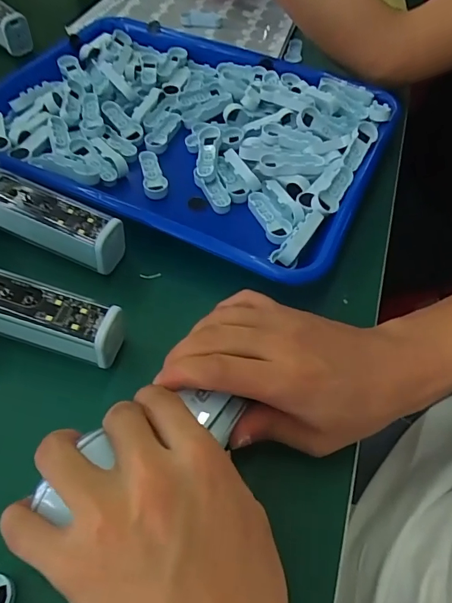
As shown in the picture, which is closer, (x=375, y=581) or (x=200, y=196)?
(x=375, y=581)

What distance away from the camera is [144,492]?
162mm

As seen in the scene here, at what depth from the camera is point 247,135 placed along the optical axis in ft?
1.28

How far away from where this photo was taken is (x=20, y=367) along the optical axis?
11.74 inches

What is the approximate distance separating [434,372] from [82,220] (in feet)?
0.77

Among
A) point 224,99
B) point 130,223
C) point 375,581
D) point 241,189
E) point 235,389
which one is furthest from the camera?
point 224,99

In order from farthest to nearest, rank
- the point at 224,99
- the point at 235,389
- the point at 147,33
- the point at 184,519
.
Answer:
the point at 147,33, the point at 224,99, the point at 235,389, the point at 184,519

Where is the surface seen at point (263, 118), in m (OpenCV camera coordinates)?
(0.032, -0.159, 0.394)

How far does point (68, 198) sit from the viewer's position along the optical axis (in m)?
0.31

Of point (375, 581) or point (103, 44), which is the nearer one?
point (375, 581)

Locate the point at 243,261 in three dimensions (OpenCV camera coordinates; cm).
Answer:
(1.2, -2.7, 30.0)

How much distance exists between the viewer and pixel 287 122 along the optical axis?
1.319 ft

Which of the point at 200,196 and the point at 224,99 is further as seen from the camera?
the point at 224,99

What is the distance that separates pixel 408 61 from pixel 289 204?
23.3 centimetres

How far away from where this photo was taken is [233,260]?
301 mm

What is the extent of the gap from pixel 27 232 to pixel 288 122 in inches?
9.40

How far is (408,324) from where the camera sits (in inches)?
10.41

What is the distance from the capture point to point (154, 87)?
41.9 centimetres

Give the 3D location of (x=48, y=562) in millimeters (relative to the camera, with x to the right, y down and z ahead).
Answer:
(-65, 95, 165)

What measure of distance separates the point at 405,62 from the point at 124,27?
0.28 meters

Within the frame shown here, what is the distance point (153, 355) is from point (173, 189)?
0.476ft

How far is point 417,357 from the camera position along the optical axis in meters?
0.25
